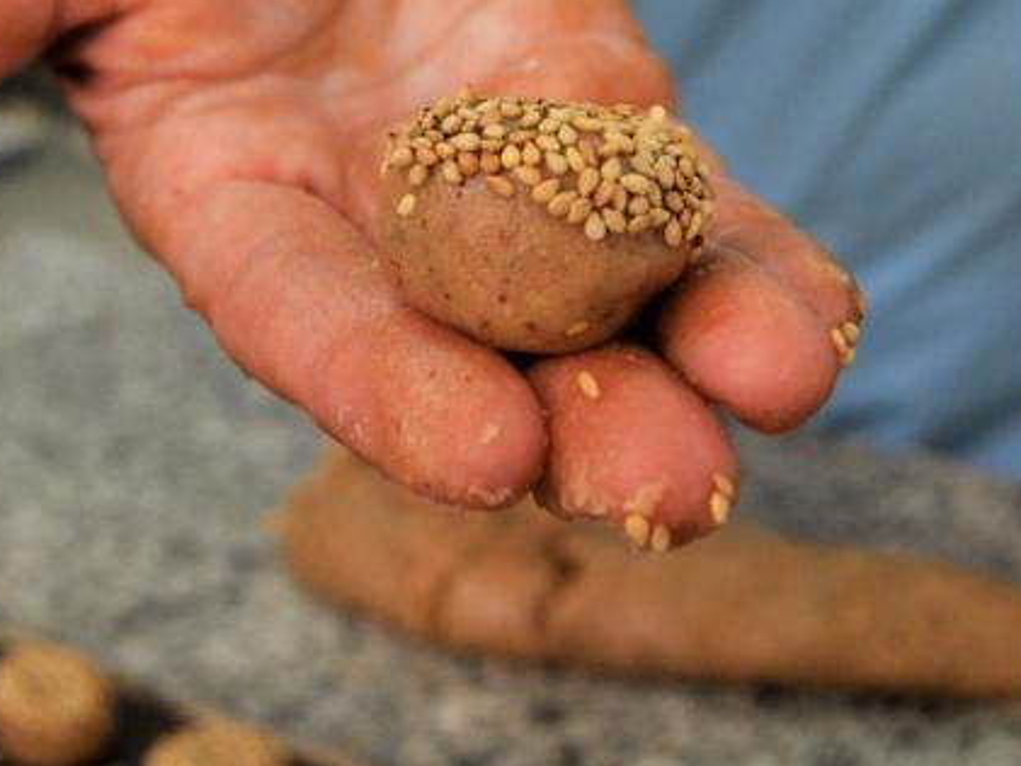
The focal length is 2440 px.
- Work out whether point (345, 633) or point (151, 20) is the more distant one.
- point (345, 633)
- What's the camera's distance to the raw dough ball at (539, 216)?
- 285 mm
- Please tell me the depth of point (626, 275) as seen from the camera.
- 280 mm
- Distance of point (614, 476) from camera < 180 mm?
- no
